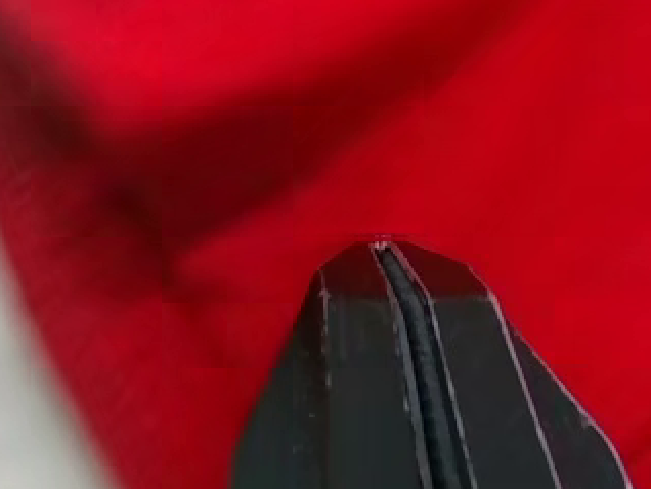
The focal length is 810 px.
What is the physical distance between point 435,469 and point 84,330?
4.8 cm

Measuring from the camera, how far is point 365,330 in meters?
0.07

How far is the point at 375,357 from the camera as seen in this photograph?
0.07 meters

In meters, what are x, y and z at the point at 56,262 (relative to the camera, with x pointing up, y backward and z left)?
(-0.002, -0.094, 0.032)

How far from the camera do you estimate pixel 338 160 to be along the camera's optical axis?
4.09 inches

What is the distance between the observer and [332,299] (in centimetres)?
7.2

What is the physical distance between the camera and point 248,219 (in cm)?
9.9

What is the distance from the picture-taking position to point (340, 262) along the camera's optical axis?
79 millimetres

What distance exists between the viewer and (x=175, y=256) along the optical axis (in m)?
0.10

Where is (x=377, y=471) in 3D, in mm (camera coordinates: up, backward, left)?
(-16, -59, -4)

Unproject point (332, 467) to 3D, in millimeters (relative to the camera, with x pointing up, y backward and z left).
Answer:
(-16, -59, 0)

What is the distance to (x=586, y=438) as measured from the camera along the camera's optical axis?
0.06 m

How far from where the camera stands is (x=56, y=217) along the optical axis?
95mm
